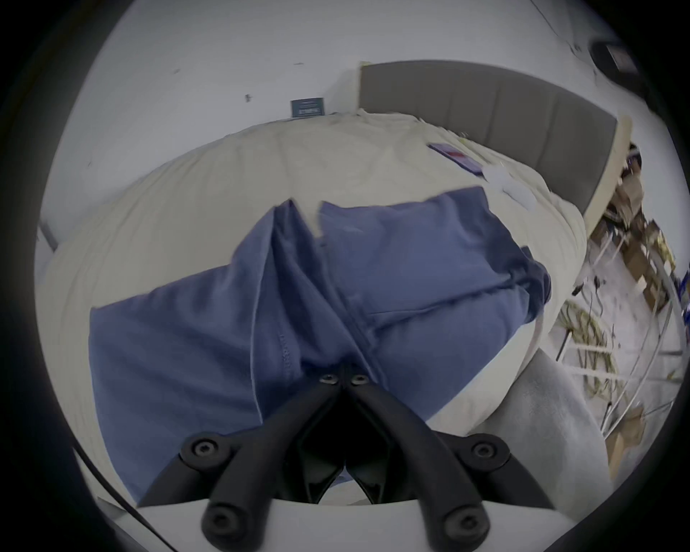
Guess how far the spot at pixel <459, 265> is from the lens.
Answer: 188 mm
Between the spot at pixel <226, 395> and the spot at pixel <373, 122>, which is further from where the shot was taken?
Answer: the spot at pixel <373, 122>
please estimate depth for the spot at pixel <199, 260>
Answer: 179 mm
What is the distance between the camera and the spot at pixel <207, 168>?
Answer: 362 mm
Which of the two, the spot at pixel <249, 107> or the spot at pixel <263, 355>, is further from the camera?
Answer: the spot at pixel <249, 107>
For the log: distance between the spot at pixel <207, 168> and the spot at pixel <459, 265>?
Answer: 533 mm
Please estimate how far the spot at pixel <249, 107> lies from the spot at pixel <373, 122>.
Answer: 668 mm
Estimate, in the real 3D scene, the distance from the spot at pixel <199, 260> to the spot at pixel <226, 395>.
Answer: 140 mm
